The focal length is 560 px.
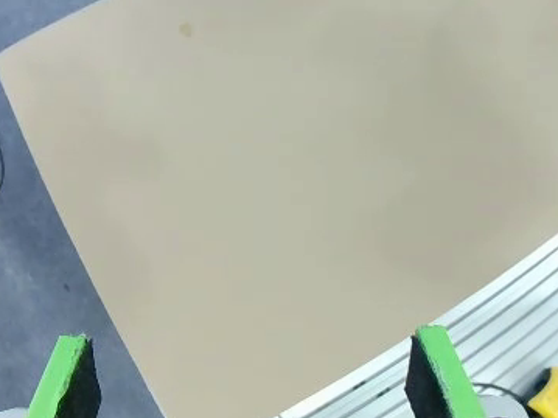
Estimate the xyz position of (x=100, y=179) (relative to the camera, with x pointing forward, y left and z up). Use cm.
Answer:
(68.7, 22.5, 3.7)

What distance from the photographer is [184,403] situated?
2.140 ft

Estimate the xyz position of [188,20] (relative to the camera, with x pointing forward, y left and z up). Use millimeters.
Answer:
(735, 122, 257)

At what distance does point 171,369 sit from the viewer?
0.66 m

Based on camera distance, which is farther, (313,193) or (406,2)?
(406,2)

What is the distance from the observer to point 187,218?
2.269ft

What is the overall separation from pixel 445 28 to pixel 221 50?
32.9 centimetres

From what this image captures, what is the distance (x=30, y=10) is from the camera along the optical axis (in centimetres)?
163.8

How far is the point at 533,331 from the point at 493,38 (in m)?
0.48

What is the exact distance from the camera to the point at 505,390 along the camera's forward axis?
0.84m

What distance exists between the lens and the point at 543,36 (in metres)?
0.80

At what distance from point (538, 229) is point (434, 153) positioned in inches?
7.40

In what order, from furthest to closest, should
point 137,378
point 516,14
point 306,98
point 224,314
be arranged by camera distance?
point 137,378, point 516,14, point 306,98, point 224,314

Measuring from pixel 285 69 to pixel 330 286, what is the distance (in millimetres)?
291

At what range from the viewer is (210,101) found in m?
0.72

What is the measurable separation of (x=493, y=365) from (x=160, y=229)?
0.56m

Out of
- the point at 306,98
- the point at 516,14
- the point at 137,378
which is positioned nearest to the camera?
the point at 306,98

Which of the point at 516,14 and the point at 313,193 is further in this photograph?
the point at 516,14

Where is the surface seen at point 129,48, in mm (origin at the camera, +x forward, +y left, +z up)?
(720, 200, 215)

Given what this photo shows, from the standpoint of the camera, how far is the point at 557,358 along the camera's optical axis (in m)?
0.86

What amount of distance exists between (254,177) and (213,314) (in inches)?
6.98

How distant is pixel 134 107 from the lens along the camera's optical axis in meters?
0.71

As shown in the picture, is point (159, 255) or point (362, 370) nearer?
point (159, 255)
